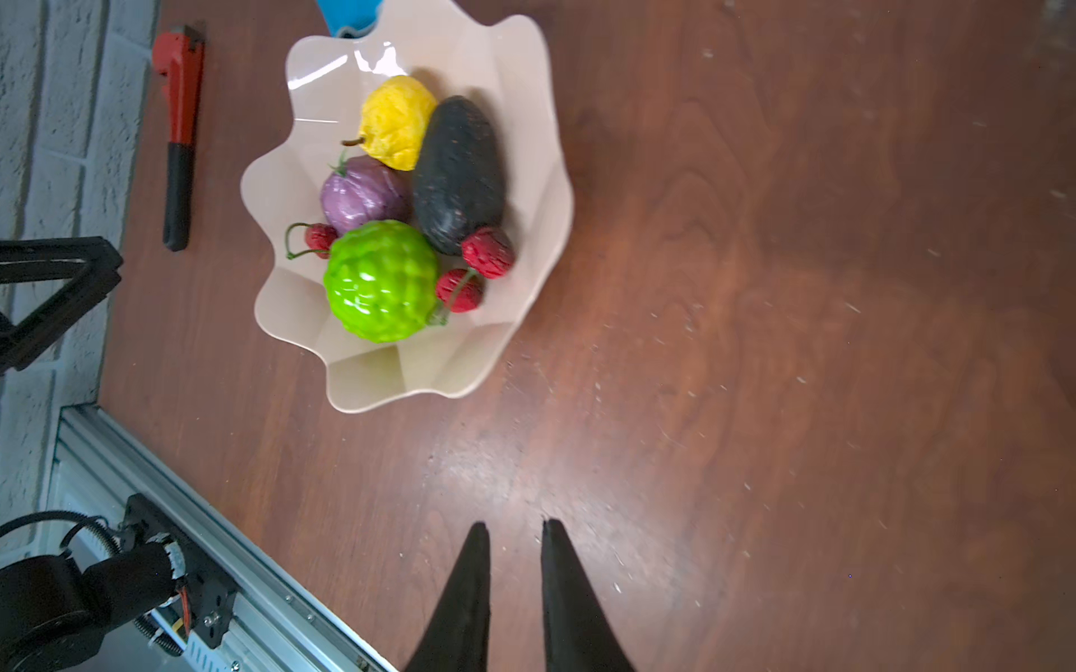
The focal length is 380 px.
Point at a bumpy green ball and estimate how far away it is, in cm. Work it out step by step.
Pixel: (383, 260)
Endpoints: (323, 281), (436, 281)
Size in pixels = 436 - 323 = 113 px
Actual size ≈ 6.7 cm
Distance = focal length × actual size / size in pixels = 380 × 6.7 / 113 = 22.5 cm
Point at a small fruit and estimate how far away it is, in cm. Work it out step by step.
Pixel: (487, 246)
Endpoints: (470, 266), (508, 239)
Size in pixels = √((508 - 470)² + (266 - 239)²) = 47 px
Actual size ≈ 2.8 cm
Distance = focal length × actual size / size in pixels = 380 × 2.8 / 47 = 22.6 cm
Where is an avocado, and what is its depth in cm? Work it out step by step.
Pixel: (457, 178)
Endpoints: (412, 177), (502, 174)
Size in pixels = √((502 - 412)² + (177 - 174)²) = 90 px
Actual size ≈ 5.6 cm
Distance = focal length × actual size / size in pixels = 380 × 5.6 / 90 = 23.6 cm
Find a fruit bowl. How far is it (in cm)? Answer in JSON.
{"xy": [487, 64], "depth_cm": 23.6}
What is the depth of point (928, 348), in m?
0.190
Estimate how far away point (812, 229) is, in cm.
20.9
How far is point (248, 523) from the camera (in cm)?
38.8
